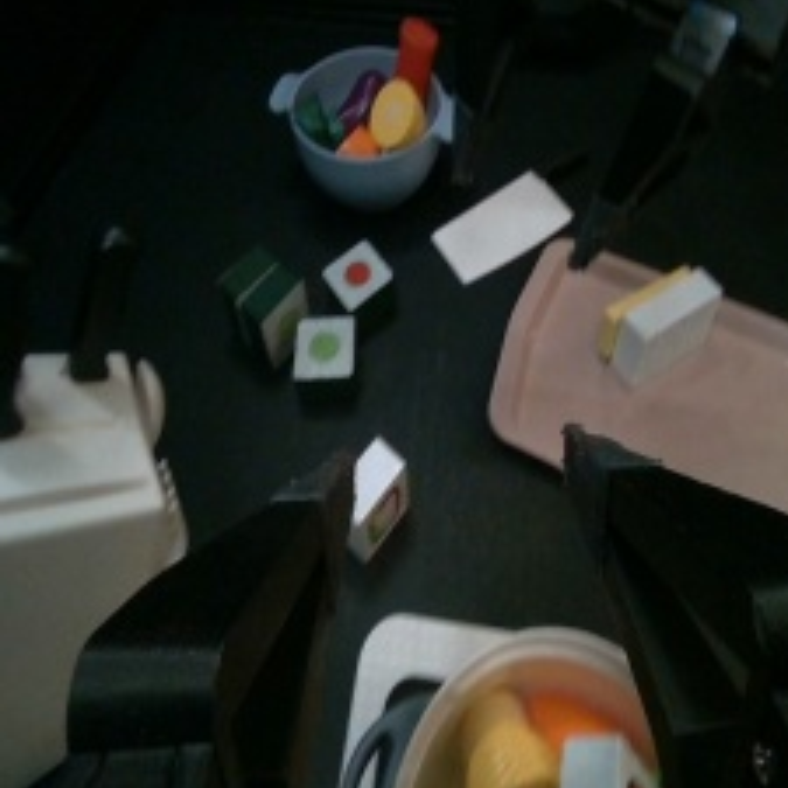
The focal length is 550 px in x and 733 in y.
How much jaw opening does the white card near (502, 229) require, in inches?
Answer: around 1.8 in
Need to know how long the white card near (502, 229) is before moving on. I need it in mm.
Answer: around 101 mm
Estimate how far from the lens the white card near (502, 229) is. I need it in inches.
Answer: around 16.5 in
